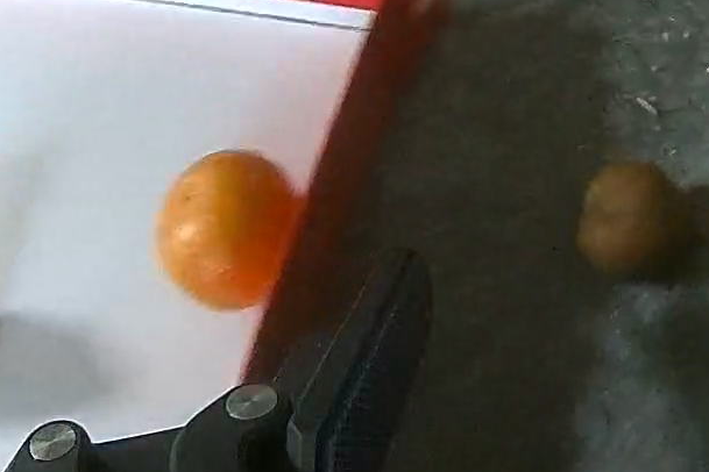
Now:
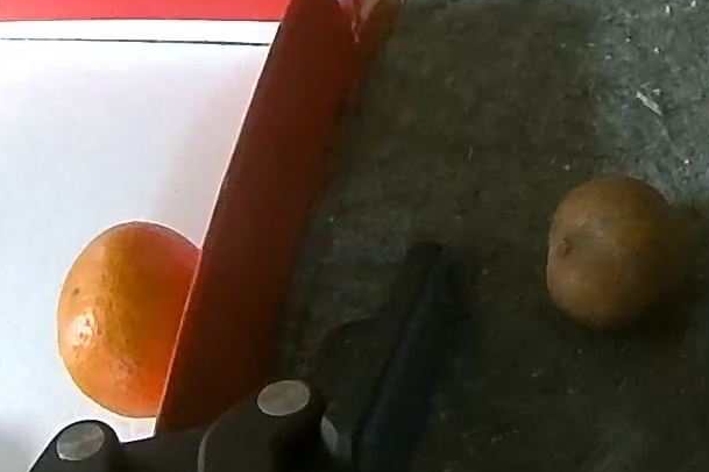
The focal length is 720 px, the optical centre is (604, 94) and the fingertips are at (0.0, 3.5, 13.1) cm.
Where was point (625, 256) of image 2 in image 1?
[637, 222]
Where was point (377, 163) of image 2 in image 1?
[427, 130]
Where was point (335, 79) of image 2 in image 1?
[399, 61]
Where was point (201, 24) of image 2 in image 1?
[281, 2]
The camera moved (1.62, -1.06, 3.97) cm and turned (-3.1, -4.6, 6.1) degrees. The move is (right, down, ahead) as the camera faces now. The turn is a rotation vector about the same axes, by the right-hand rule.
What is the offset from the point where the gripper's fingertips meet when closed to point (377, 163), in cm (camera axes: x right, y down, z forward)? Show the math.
Match in image 1: (427, 130)
Lens distortion: small
With the camera's turn undone = (427, 130) rotated by (3.1, 4.6, -6.1) degrees = (490, 106)
Shift in x = 490 - 377 = 113 px
Pixels from centre = 490 - 604 = -114 px
Depth = (focal length · move right - pixels from centre · move ahead) / shift = (720 · 1.62 - (-114) · 3.97) / 113 = (1166.4 - (-452.58)) / 113 = 1618.98 / 113 = 14.3 cm
Right of the camera ≈ -4.7 cm
Down from the camera ≈ 1.4 cm
Offset = (right, down, depth) - fingertips = (-4.7, 1.4, 14.3) - (0.0, 3.5, 13.1) = (-4.7, -2.1, 1.2) cm
Between the fingers? no
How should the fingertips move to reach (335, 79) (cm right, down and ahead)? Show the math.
Match in image 1: (399, 61)
Lens distortion: small
With the camera's turn undone = (399, 61) rotated by (3.1, 4.6, -6.1) degrees = (455, 42)
Shift in x = 455 - 335 = 120 px
Pixels from centre = 455 - 604 = -149 px
Depth = (focal length · move right - pixels from centre · move ahead) / shift = (720 · 1.62 - (-149) · 3.97) / 120 = (1166.4 - (-591.53)) / 120 = 1757.93 / 120 = 14.6 cm
Right of the camera ≈ -5.8 cm
Down from the camera ≈ -0.3 cm
Offset = (right, down, depth) - fingertips = (-5.8, -0.3, 14.6) - (0.0, 3.5, 13.1) = (-5.8, -3.8, 1.5) cm
Between the fingers? no
